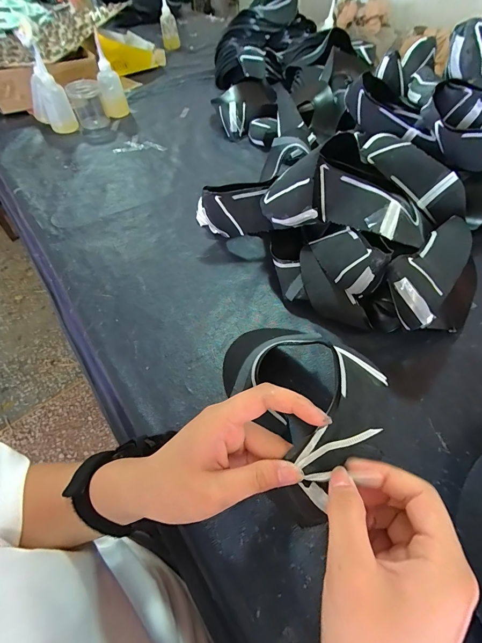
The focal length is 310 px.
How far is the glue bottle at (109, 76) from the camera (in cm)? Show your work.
Edges: (94, 30), (121, 118)
Actual size ≈ 24.8 cm
Size in the image = √((121 − 94)² + (118 − 30)²) = 92 px
Distance = focal length × actual size ÷ size in the image = 310 × 24.8 ÷ 92 = 83.6 cm
